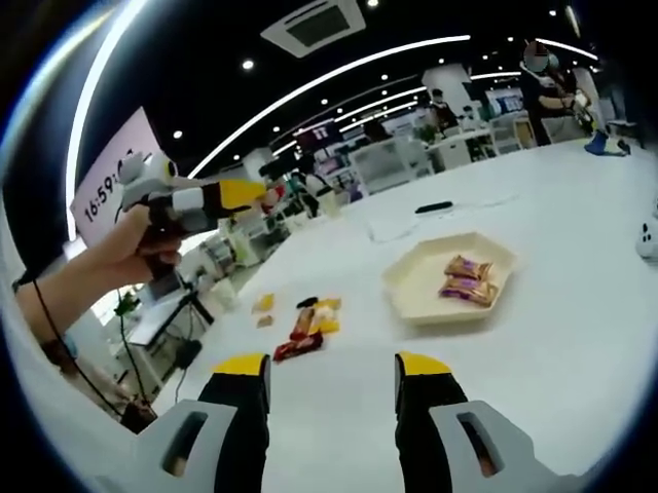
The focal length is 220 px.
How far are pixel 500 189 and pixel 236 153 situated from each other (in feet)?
19.483

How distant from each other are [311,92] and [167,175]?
5256mm

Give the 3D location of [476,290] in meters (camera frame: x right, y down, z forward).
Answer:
(0.190, 0.047, 0.240)

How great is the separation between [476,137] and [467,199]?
8.996 feet

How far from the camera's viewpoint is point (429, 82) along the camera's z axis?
3.782 meters

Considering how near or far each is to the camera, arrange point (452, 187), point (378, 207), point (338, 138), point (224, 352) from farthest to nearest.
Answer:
point (338, 138) → point (378, 207) → point (452, 187) → point (224, 352)

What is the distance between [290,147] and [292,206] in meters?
2.186

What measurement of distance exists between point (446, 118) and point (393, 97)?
231.4cm

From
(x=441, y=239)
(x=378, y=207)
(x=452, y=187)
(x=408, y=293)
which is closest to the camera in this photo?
(x=408, y=293)

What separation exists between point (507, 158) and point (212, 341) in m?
1.363

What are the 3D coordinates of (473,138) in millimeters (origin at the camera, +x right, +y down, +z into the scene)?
(1902, -1579, 2179)

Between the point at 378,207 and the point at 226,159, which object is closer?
the point at 378,207

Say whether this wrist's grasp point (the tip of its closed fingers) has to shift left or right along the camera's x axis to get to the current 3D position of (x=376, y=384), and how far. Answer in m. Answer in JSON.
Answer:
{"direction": "right", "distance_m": 0.040}

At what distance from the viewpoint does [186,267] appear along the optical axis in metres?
3.772

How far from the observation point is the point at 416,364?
0.088m

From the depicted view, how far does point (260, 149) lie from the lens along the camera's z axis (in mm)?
5044

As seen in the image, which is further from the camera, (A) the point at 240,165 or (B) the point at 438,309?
(A) the point at 240,165

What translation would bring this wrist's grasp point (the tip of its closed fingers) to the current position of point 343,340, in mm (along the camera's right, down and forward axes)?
(6, 75, 184)

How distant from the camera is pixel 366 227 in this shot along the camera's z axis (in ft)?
2.323

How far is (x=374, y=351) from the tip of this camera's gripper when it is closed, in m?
0.163

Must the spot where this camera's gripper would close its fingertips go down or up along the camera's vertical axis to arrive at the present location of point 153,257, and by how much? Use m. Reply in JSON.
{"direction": "up", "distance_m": 0.052}

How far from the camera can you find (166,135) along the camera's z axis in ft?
8.121

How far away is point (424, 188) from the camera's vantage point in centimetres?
82.0

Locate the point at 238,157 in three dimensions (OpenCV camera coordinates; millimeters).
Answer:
(-2512, -2577, 4978)

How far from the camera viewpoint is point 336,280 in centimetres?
48.5

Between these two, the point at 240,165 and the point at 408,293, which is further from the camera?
the point at 240,165

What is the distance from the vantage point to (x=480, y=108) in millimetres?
2444
